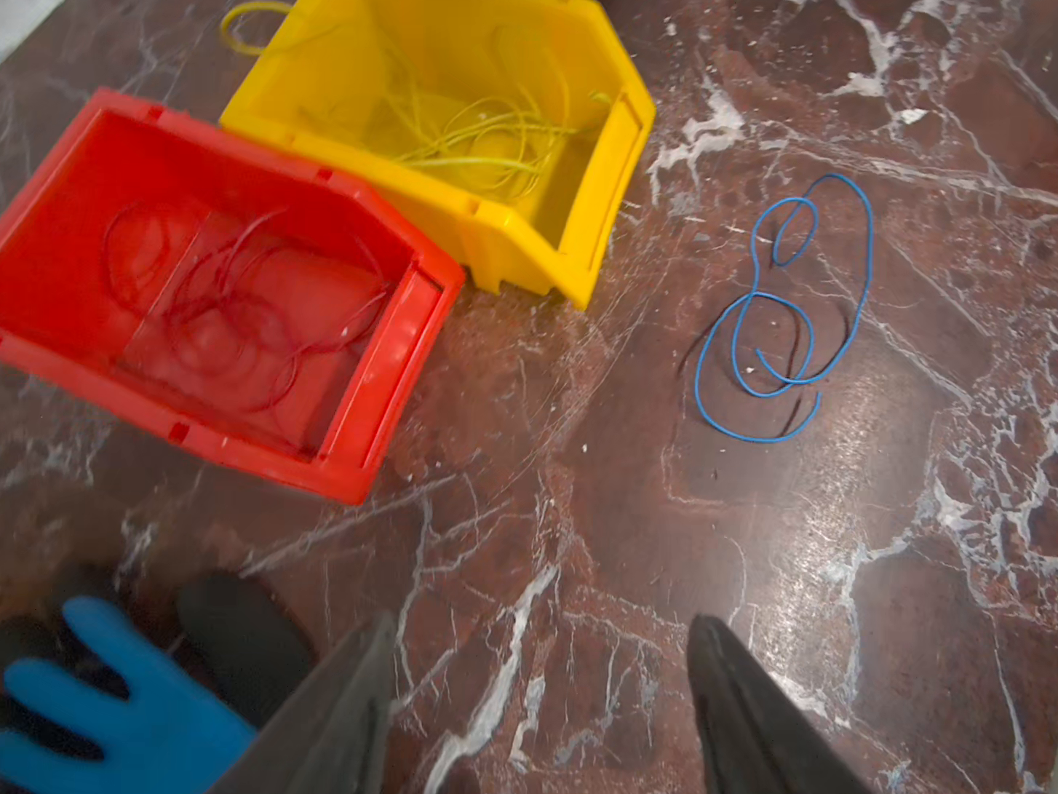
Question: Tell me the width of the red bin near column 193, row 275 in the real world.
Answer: ~4.7 inches.

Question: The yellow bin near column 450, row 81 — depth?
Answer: ~12.0 inches.

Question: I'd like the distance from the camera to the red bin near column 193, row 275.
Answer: ~11.2 inches.

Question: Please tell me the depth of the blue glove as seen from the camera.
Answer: ~7.8 inches.

